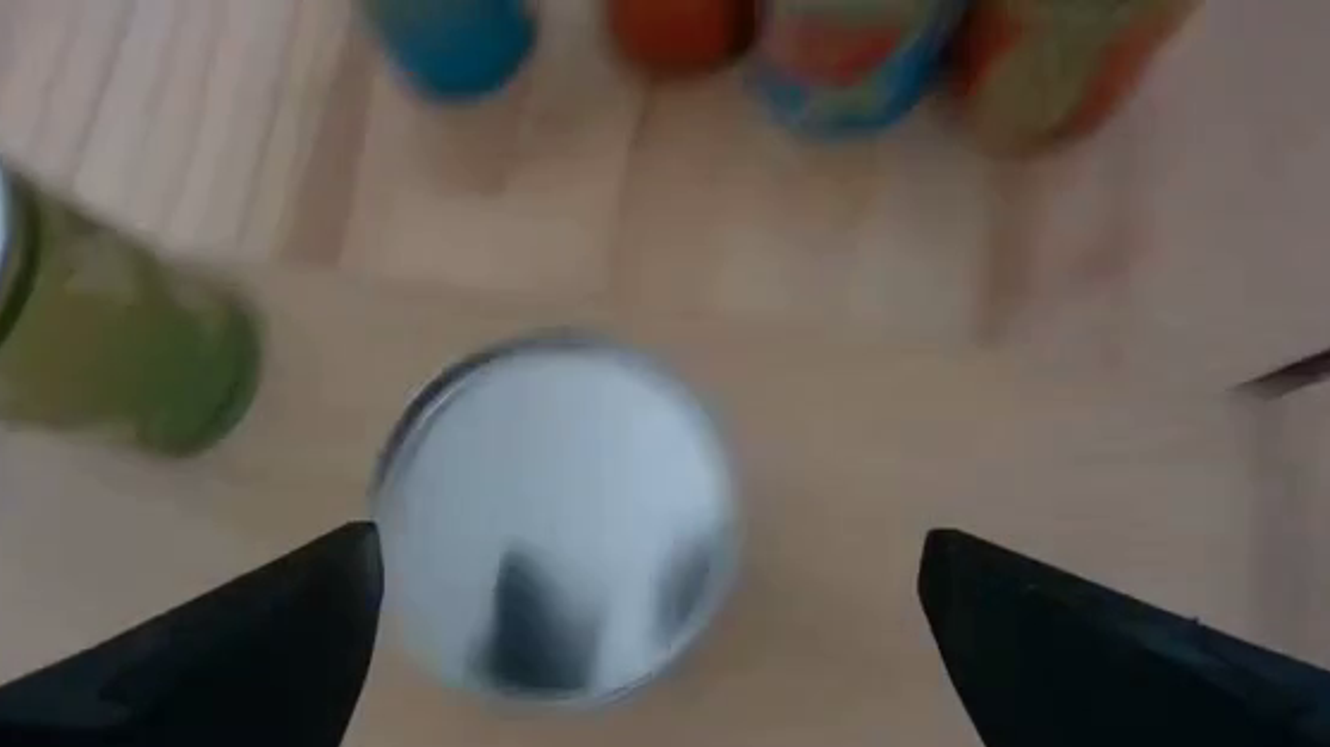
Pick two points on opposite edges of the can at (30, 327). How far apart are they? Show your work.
Physical size ≈ 5.7 cm
Edge pixels: (12, 421), (56, 198)
Size in the image = sqrt((56 - 12)^2 + (421 - 198)^2) = 227 px
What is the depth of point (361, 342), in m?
0.255
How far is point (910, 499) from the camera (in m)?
0.221
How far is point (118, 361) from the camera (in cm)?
20.9
